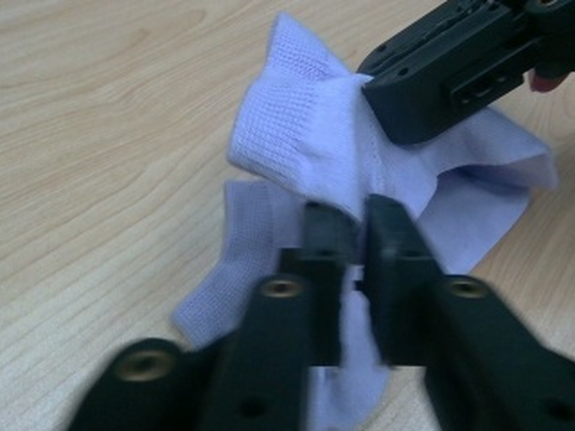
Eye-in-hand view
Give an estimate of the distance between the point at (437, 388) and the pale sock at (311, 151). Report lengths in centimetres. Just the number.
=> 5.3
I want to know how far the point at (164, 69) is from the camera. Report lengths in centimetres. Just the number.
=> 22.2
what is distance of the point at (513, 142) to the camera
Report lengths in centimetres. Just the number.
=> 14.8
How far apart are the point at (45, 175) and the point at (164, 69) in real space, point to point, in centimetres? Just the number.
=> 8.8
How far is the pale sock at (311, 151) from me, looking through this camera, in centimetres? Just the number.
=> 8.4
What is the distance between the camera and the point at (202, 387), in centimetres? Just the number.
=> 6.4
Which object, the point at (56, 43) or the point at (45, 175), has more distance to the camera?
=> point at (56, 43)
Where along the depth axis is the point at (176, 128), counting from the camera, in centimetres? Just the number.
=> 19.6
